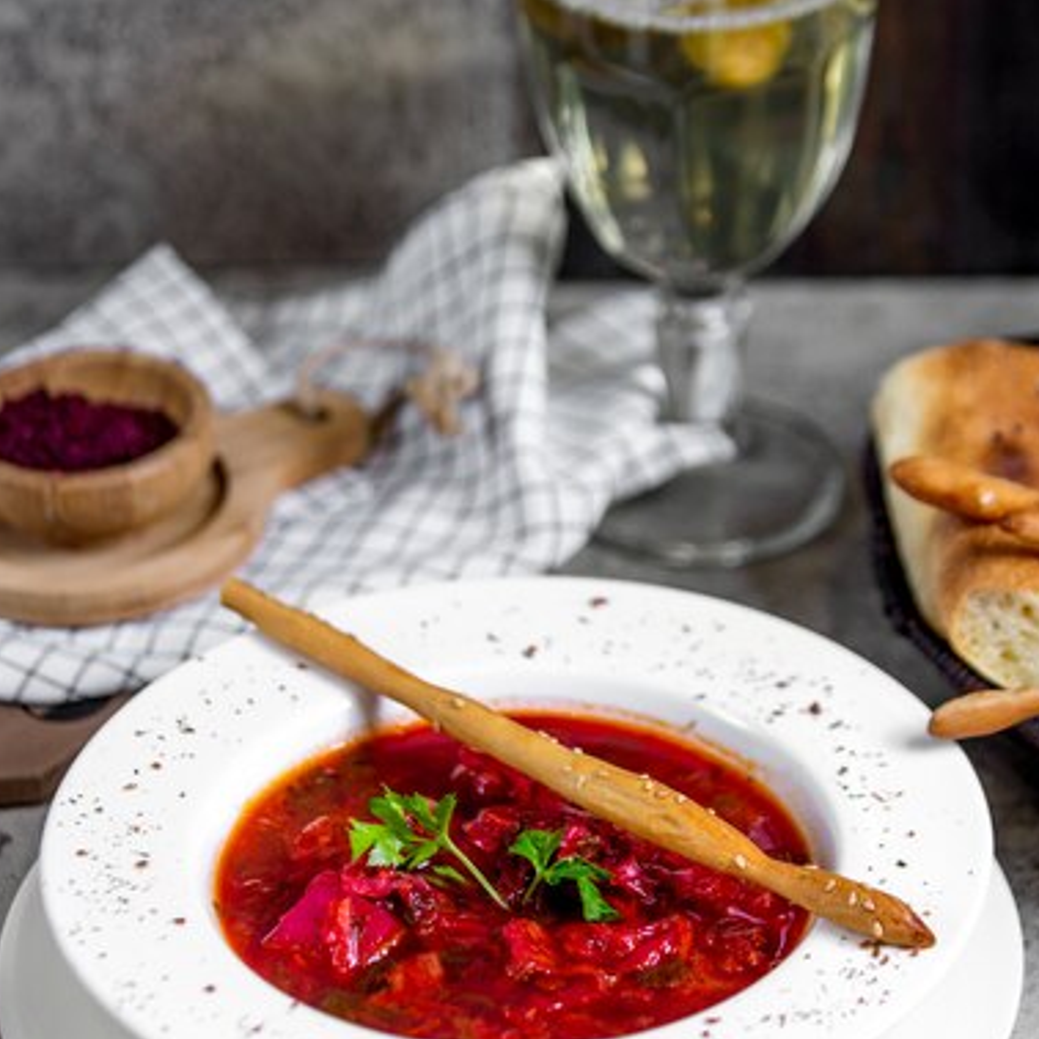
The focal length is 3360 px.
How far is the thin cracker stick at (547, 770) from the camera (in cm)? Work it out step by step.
Endpoints: (223, 604), (929, 945)
Real size ~ 19.2 cm
Size in pixels = sqrt((929 - 223)**2 + (945 - 604)**2) = 784 px
Depth = focal length * real size / size in pixels = 3360 * 19.2 / 784 = 82.3 cm
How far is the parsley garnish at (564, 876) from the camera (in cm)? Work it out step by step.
Endpoints: (516, 836), (614, 920)
Real size ~ 3.1 cm
Size in pixels = sqrt((614 - 516)**2 + (920 - 836)**2) = 129 px
Depth = focal length * real size / size in pixels = 3360 * 3.1 / 129 = 80.7 cm
